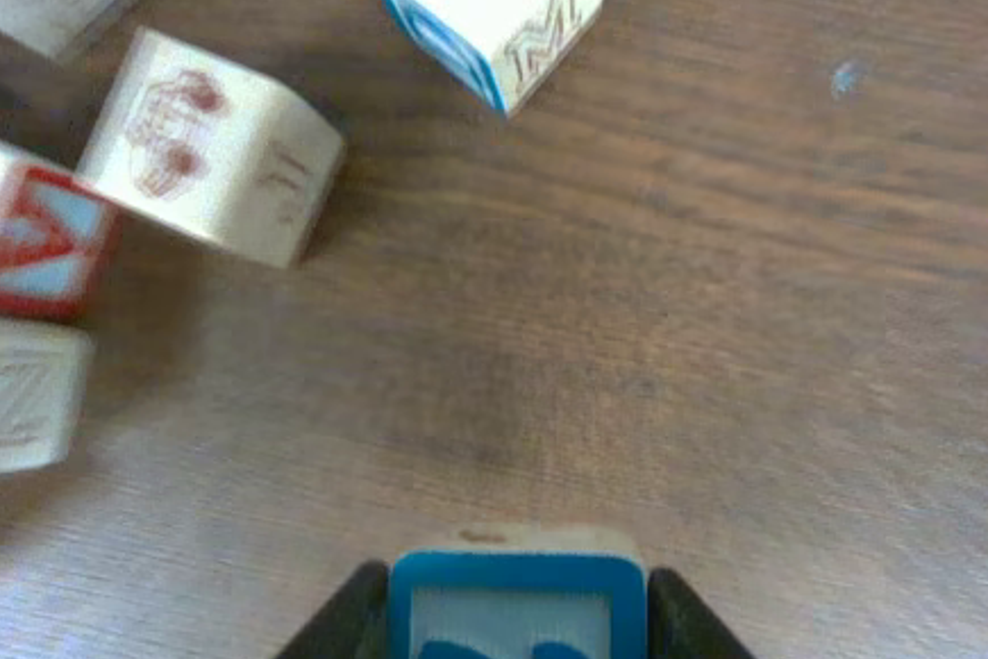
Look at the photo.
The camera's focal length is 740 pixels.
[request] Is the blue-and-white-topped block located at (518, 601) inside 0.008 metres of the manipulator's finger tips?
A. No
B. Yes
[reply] A. No
